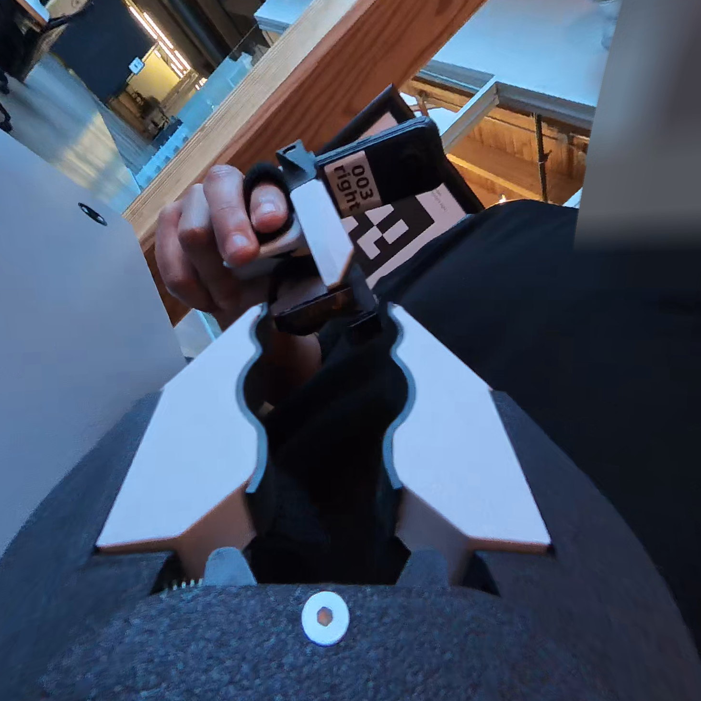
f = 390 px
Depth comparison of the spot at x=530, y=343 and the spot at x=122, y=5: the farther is the spot at x=122, y=5.
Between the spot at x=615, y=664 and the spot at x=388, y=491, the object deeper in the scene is the spot at x=388, y=491.
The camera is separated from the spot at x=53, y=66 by 187 in.
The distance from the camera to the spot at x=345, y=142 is 23 in.
